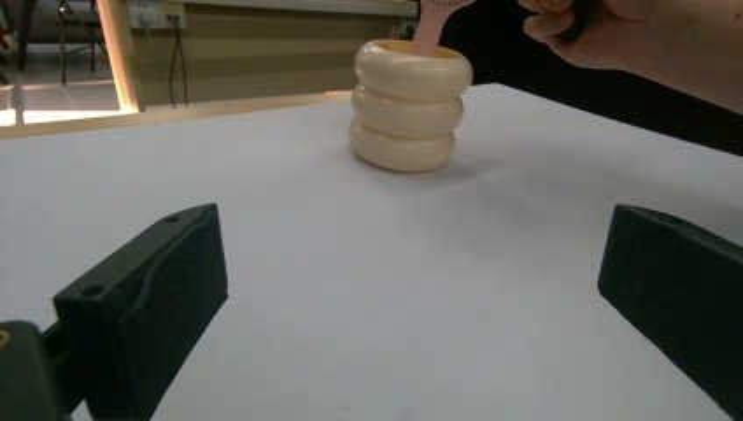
Q: Checking: how far is the pink hairbrush at [435, 21] from my camera right now?
A) 32.2 centimeters B) 54.4 centimeters C) 19.1 centimeters D) 91.7 centimeters
A: A
Q: Before I pick it up, is the cream ribbed holder at [409, 109] wider than 23 centimeters?
A) Yes B) No
A: B
Q: Looking at this photo, what's the depth of the cream ribbed holder at [409, 109]?
A) 31.3 centimeters B) 21.4 centimeters
A: A
